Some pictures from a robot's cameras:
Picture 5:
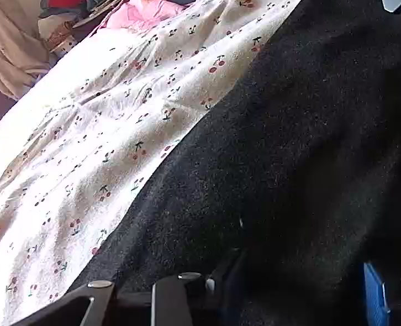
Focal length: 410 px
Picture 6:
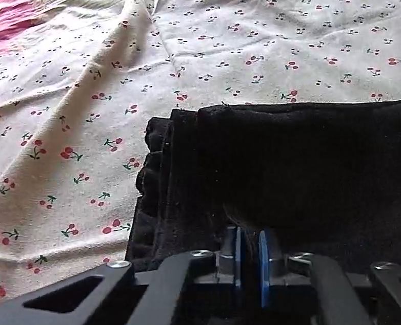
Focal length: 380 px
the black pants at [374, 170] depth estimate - 20 centimeters
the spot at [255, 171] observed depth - 20 centimeters
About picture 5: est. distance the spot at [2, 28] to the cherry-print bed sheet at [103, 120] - 170 centimeters
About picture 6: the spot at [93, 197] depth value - 26 centimeters
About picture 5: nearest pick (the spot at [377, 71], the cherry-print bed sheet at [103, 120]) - The spot at [377, 71]
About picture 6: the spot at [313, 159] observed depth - 20 centimeters
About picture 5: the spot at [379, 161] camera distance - 15 centimeters
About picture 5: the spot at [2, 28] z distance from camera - 178 centimeters
